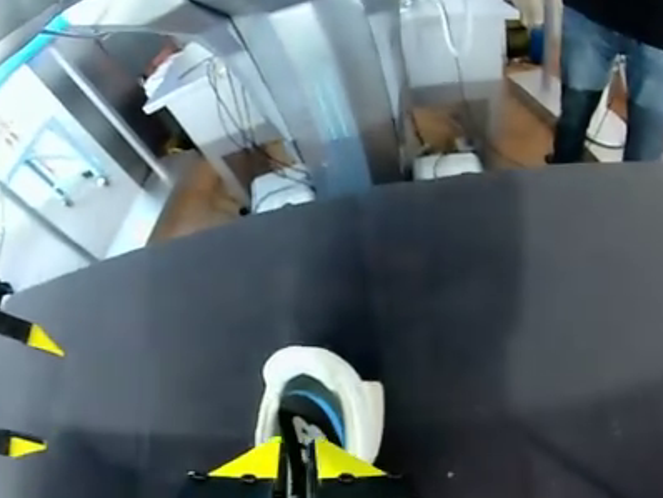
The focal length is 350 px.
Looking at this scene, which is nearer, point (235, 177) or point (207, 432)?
point (207, 432)

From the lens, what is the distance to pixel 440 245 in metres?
0.381

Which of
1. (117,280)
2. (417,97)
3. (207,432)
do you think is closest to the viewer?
(207,432)

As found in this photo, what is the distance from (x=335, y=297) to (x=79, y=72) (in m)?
1.815

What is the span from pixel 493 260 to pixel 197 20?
0.559 meters

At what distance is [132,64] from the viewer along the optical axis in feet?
5.210

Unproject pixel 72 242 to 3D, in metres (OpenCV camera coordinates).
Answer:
(-1.193, -0.079, 1.324)

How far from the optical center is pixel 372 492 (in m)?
0.073

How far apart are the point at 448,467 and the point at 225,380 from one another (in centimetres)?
24.9

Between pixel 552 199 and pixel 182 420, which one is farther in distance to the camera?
pixel 552 199

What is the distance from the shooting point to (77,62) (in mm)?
1254

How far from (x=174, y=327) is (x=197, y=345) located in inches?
2.09

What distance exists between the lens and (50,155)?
216.7cm

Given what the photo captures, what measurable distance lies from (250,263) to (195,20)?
418 mm

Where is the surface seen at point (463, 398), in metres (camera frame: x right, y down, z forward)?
(0.123, 0.131, 0.283)

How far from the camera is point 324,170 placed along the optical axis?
82.1cm

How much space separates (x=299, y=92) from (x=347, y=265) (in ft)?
1.351

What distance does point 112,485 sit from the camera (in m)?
0.303

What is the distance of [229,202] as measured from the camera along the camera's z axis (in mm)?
1732

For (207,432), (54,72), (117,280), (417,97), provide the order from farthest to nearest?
(54,72), (417,97), (117,280), (207,432)

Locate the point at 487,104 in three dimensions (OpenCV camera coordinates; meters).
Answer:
(0.553, -0.529, 1.093)

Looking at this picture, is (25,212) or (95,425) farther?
(25,212)

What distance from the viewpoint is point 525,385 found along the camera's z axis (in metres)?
0.273
